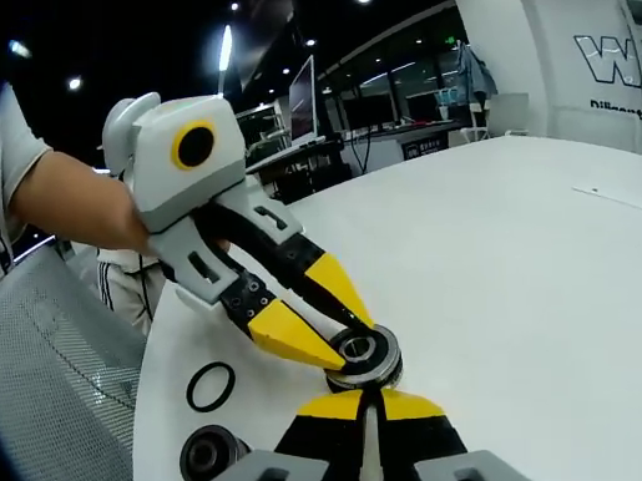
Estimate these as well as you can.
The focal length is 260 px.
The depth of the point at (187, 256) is 13.6 centimetres.
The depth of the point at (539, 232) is 18.7 centimetres.
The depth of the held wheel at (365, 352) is 12.8 centimetres.
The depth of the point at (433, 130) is 179.4 centimetres.
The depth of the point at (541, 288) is 13.0 centimetres.
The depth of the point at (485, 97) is 163.1 centimetres.
